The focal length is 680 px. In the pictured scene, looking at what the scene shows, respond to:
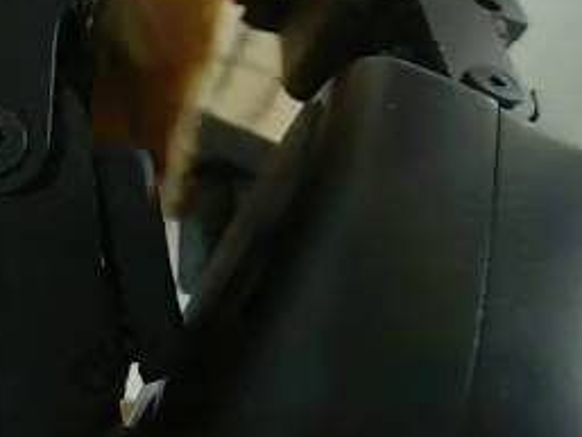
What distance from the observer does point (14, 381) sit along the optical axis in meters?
0.071

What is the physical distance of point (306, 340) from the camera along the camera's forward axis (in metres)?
0.063

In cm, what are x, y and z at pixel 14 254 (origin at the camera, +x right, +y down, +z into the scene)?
(-3.0, 0.4, 7.2)

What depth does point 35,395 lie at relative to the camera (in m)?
0.071

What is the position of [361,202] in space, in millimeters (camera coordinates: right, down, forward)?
(7, -2, 70)

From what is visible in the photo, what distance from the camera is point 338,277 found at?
6.6cm

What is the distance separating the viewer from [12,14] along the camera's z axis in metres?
0.073

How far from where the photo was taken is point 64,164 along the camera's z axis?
0.075 m

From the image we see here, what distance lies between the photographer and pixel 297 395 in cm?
6.1

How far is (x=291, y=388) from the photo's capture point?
0.202 feet

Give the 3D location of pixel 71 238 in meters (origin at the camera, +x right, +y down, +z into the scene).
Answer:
(-0.025, 0.002, 0.074)

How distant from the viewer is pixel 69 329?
73mm
